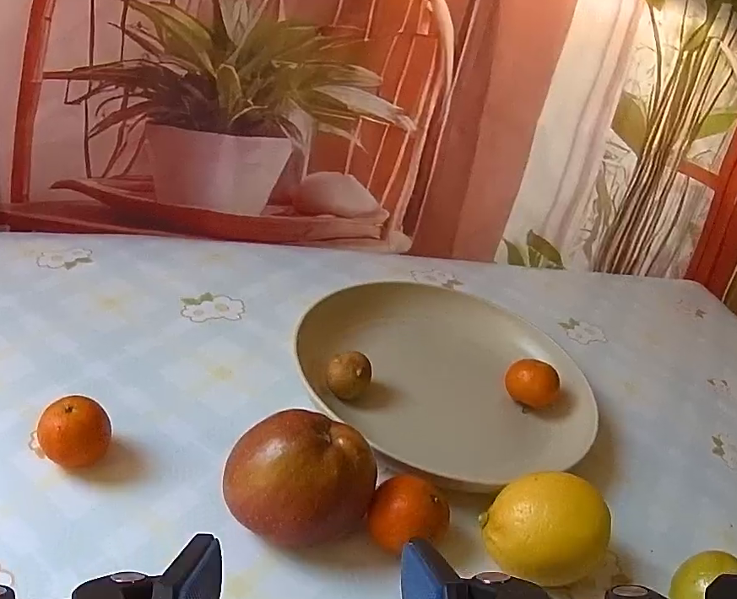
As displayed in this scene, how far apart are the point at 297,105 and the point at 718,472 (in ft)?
1.564

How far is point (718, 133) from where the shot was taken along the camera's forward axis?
689 mm

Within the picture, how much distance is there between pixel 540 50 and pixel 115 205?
1.508ft

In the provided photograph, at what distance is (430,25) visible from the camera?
56.5 cm

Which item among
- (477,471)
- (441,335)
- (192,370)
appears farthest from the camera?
(441,335)

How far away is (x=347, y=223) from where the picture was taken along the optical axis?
0.660 meters

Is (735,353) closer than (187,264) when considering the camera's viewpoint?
No

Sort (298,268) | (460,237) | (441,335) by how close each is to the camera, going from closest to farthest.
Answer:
(441,335)
(298,268)
(460,237)

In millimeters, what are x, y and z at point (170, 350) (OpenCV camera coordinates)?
(-125, 31, 387)

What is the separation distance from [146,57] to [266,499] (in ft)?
1.446

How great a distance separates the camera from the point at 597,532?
0.876ft

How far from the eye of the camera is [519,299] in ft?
1.799

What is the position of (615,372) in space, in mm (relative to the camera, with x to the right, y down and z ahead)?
(200, 53, 482)

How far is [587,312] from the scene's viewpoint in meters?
0.561

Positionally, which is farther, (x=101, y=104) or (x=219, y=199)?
(x=219, y=199)

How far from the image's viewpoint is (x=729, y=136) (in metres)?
0.694

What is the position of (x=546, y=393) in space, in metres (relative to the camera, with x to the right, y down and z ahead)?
(0.114, 0.057, 0.389)

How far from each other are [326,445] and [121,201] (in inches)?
17.21

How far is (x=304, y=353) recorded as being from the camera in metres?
0.373

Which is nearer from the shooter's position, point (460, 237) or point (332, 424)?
point (332, 424)

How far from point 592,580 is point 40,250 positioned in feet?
1.500

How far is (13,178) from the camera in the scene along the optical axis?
560 mm

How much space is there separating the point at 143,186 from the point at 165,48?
144mm
